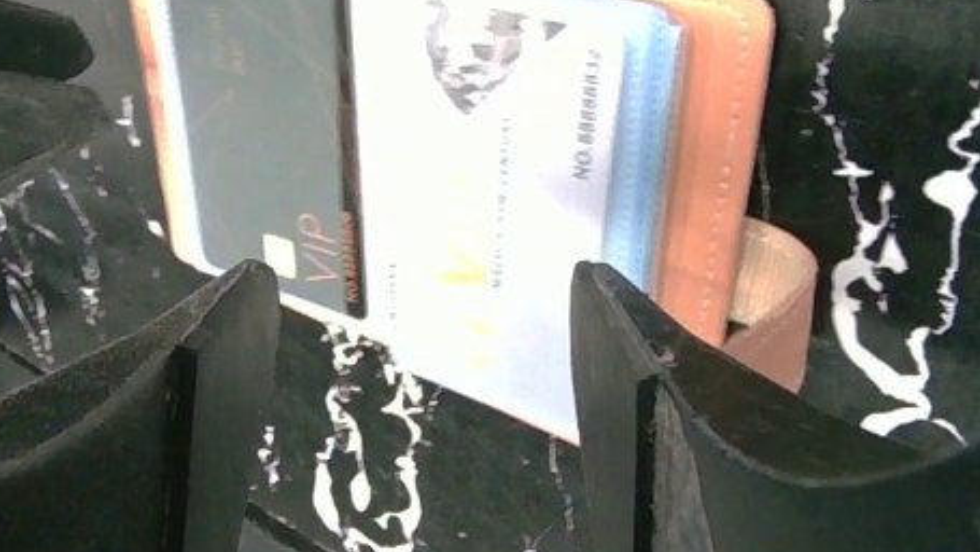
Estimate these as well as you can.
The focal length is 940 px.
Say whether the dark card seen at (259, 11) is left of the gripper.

yes

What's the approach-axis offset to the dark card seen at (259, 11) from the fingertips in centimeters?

7.6

